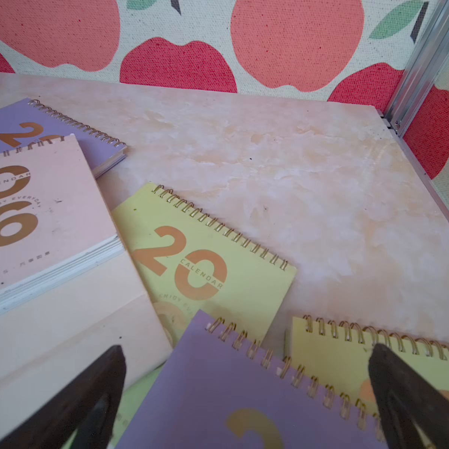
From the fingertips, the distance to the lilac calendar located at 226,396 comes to 5.0 centimeters.
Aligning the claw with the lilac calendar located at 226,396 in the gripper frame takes 1.0 centimeters left and 4.6 centimeters down.
